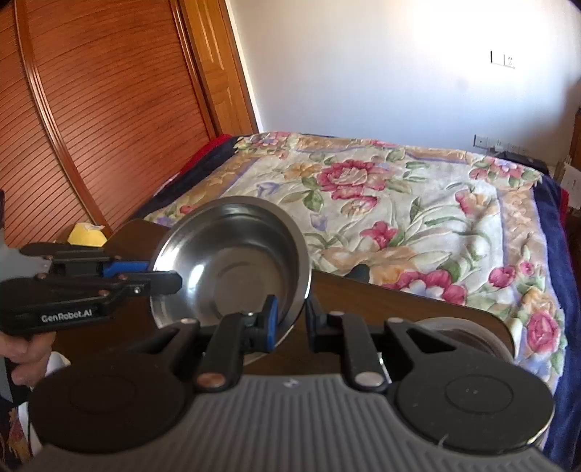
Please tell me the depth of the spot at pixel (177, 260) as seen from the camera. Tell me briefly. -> The spot at pixel (177, 260) is at a depth of 18.3 cm.
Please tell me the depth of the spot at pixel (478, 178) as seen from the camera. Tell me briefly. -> The spot at pixel (478, 178) is at a depth of 79.5 cm.
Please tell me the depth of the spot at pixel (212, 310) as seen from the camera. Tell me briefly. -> The spot at pixel (212, 310) is at a depth of 17.8 cm.
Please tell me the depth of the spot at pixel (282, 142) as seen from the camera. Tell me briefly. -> The spot at pixel (282, 142) is at a depth of 125.5 cm.
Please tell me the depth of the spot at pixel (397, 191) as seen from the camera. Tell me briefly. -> The spot at pixel (397, 191) is at a depth of 84.5 cm.
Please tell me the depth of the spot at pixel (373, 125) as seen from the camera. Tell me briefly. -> The spot at pixel (373, 125) is at a depth of 173.1 cm.
